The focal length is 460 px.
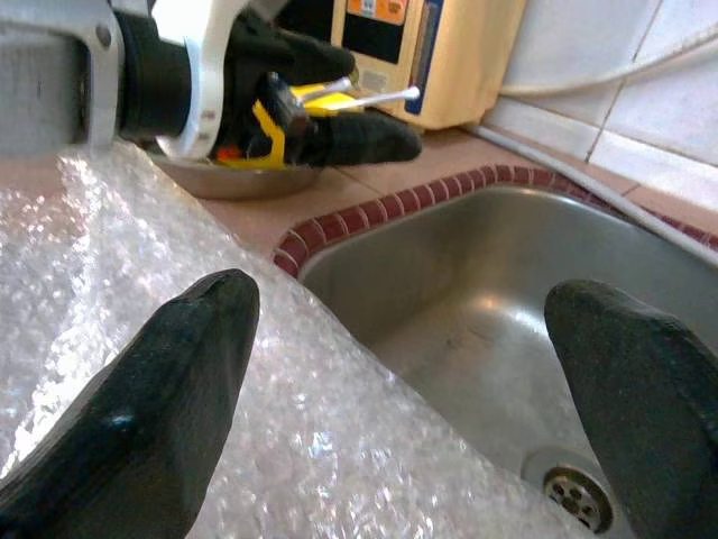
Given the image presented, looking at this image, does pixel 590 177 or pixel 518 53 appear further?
pixel 518 53

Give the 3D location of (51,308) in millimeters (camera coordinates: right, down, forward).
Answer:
(-93, 13, 136)

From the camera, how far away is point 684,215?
38.7 cm

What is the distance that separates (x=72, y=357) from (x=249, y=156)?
12.1 centimetres

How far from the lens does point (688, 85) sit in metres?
0.394

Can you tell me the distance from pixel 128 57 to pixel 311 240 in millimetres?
136

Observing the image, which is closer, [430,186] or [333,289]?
[333,289]

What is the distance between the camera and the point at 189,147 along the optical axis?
0.190m

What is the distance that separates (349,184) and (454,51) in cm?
15.5

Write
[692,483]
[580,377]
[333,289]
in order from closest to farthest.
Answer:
1. [692,483]
2. [580,377]
3. [333,289]

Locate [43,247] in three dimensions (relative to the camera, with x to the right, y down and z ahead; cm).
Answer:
(-11.3, -0.6, 16.1)

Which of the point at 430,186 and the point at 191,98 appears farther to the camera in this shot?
the point at 430,186

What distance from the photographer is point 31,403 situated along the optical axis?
0.381 feet

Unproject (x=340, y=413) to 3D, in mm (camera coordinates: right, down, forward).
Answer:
(-4, 39, 116)

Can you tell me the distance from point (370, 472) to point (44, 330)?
3.95 inches

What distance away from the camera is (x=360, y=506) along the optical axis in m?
0.104

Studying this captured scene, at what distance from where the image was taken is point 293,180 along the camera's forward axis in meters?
0.294

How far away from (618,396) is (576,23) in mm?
476

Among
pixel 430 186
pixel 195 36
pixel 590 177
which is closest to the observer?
pixel 195 36

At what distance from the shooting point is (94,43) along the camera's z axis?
0.147 m

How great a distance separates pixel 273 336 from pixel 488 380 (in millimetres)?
325

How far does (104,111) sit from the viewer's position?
0.542 feet

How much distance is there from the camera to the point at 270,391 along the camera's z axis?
11.5 cm
